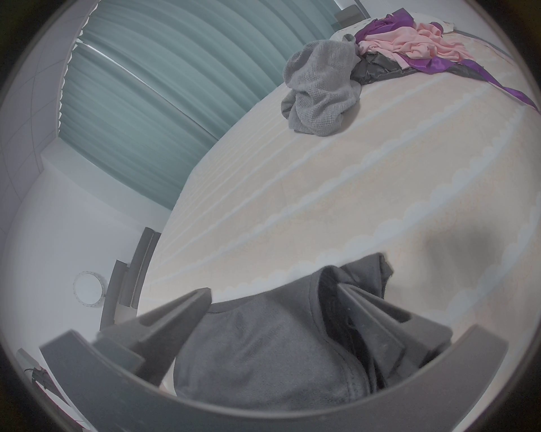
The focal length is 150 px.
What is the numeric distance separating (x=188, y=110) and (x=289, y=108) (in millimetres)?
1352

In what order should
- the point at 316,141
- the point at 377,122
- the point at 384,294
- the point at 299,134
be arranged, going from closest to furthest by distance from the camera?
the point at 384,294 < the point at 377,122 < the point at 316,141 < the point at 299,134

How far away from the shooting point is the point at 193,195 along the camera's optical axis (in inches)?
25.11

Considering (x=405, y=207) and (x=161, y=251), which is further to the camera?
(x=161, y=251)

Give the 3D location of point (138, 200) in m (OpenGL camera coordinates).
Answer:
(-2.076, 0.246, -1.803)

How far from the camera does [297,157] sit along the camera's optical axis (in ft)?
0.736

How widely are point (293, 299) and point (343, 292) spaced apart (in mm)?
50

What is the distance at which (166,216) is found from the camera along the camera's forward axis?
6.970 feet

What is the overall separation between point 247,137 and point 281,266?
1.641 ft

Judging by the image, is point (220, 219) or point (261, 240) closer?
point (261, 240)

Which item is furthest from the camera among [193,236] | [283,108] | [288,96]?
[193,236]

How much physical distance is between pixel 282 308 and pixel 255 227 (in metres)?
0.119

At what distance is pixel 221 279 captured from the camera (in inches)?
8.14

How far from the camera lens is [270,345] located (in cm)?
10.0

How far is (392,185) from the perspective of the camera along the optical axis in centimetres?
10.8

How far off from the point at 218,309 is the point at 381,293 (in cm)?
18.3

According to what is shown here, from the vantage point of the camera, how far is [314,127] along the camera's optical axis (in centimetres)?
19.1

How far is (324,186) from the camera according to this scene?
162 mm

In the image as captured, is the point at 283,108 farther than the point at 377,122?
Yes

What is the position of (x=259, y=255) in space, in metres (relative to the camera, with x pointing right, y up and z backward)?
(-0.014, -0.048, -0.179)

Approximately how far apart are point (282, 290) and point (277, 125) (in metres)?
0.390

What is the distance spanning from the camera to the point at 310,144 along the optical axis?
0.217m

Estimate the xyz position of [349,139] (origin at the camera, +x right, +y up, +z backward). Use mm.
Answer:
(106, 103, -167)
